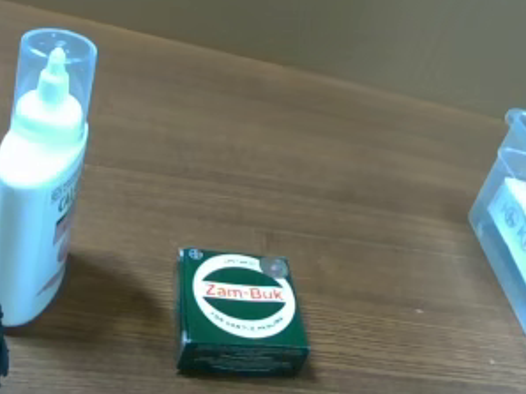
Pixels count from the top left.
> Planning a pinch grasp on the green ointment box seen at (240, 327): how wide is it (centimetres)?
6.2 cm
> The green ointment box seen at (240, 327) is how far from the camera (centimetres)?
Looks like 28.2 cm.
